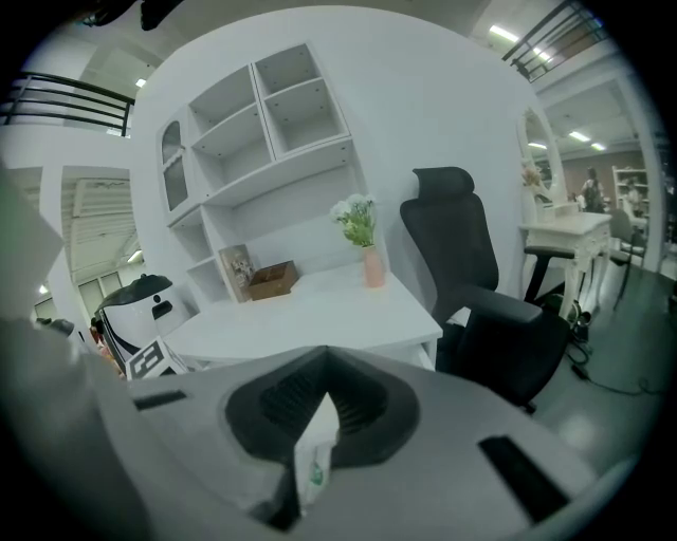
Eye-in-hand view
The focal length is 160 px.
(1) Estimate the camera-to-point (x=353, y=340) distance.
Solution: 11.0 inches
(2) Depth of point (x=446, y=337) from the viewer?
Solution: 22.7 inches
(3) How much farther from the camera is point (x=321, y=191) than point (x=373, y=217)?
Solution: 10.8 inches
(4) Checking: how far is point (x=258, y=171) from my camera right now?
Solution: 20.0 inches
